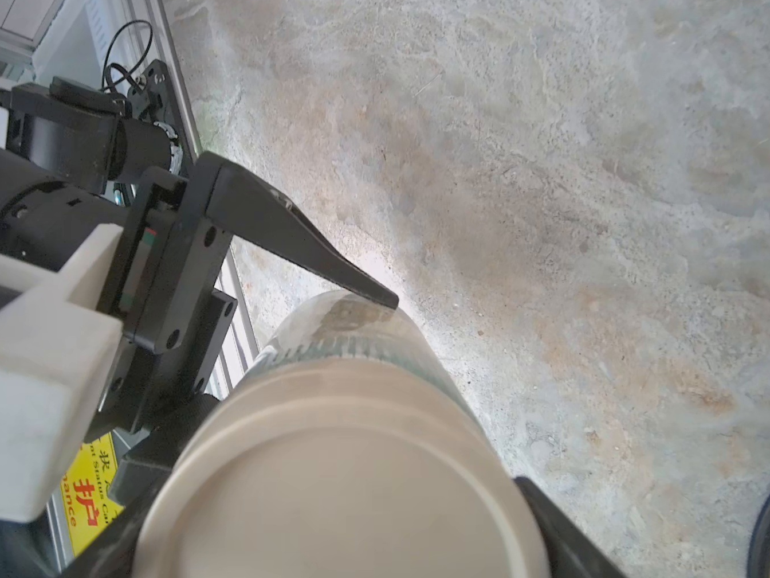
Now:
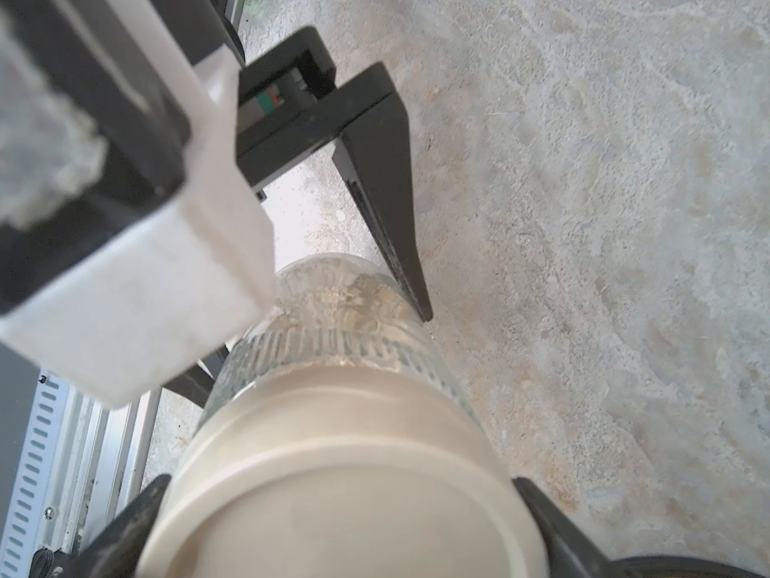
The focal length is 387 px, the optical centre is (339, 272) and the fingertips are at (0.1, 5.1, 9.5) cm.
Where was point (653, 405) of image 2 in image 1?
[748, 246]
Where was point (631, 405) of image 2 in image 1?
[723, 261]
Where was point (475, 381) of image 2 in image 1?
[543, 332]
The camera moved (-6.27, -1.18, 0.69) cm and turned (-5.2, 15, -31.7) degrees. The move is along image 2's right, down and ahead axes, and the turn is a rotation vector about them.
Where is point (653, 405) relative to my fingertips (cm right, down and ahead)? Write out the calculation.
Match in image 1: (748, 246)
Lens distortion: small
Without the rotation = (748, 246) rotated by (5.2, -15, 31.7) degrees = (550, 372)
Disparity in x = 550 - 653 = -103 px
Pixels from centre = 550 - 339 = 211 px
Depth = (focal length * move right - pixels from centre * move ahead) / disparity = (387 * (-6.27) - 211 * 0.69) / (-103) = (-2426.49 - 145.59) / (-103) = -2572.08 / (-103) = 25.0 cm
Right of the camera ≈ 20.4 cm
Down from the camera ≈ 8.0 cm
From the fingertips = (right, down, depth) - fingertips = (20.4, 8.0, 25.0) - (0.1, 5.1, 9.5) = (20.3, 2.9, 15.5) cm
Between the fingers? no
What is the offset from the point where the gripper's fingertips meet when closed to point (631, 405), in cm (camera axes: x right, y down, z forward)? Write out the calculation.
Match in image 1: (723, 261)
Lens distortion: small
Without the rotation = (723, 261) rotated by (5.2, -15, 31.7) degrees = (530, 374)
Disparity in x = 530 - 631 = -101 px
Pixels from centre = 530 - 339 = 191 px
Depth = (focal length * move right - pixels from centre * move ahead) / disparity = (387 * (-6.27) - 191 * 0.69) / (-101) = (-2426.49 - 131.79) / (-101) = -2558.28 / (-101) = 25.3 cm
Right of the camera ≈ 19.2 cm
Down from the camera ≈ 8.1 cm
From the fingertips = (right, down, depth) - fingertips = (19.2, 8.1, 25.3) - (0.1, 5.1, 9.5) = (19.1, 3.0, 15.8) cm
Between the fingers? no
